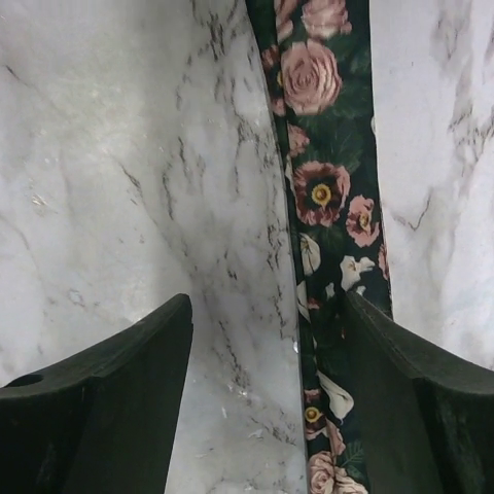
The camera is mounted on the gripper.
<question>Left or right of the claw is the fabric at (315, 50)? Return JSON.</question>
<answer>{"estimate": "right"}</answer>
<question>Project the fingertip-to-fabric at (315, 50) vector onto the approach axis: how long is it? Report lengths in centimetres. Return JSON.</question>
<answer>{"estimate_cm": 5.8}</answer>
